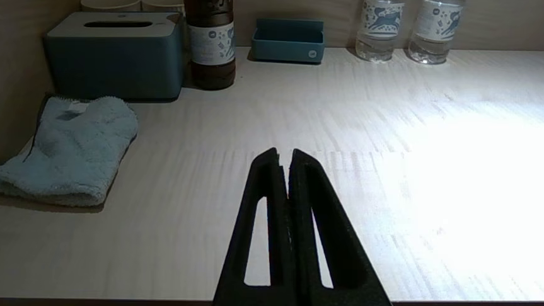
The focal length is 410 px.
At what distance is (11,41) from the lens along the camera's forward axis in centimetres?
43.1

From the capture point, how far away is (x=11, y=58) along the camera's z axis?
1.411 feet

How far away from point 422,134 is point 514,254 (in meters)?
0.19

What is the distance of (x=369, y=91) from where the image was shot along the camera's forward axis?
60.0cm

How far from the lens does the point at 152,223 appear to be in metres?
0.36

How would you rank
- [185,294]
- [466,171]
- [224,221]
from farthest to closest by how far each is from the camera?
[466,171]
[224,221]
[185,294]

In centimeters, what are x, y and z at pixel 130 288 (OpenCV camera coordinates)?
(-10.9, 10.4, 30.3)

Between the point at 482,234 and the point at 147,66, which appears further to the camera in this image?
the point at 147,66

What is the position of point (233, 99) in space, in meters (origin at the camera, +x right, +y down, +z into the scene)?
(-0.053, -0.071, 0.561)

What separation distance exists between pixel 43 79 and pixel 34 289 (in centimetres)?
30.1

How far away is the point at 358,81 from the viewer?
626 mm

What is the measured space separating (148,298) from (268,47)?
18.21 inches

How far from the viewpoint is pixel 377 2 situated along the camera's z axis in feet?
2.12

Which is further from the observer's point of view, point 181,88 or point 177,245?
point 181,88

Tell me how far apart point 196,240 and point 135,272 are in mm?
58

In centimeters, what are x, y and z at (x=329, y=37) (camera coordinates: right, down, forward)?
(9.7, -19.7, 72.4)

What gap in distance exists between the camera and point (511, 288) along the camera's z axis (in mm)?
327

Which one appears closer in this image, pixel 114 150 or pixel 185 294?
pixel 185 294

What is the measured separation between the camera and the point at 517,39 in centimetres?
74.4

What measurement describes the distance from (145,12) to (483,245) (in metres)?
0.51

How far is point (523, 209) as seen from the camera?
405mm

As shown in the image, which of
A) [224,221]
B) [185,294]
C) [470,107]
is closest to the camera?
[185,294]

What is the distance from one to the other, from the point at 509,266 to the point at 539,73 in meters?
0.46
